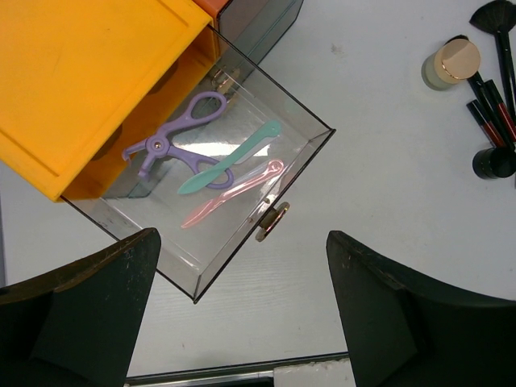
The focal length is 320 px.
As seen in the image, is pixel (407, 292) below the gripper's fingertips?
Yes
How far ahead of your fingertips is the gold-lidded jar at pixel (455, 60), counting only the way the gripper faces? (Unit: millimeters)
326 mm
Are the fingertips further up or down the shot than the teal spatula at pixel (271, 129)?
Down
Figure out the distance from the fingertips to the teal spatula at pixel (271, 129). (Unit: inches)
5.8 in
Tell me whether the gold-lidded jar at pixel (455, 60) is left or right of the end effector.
Right
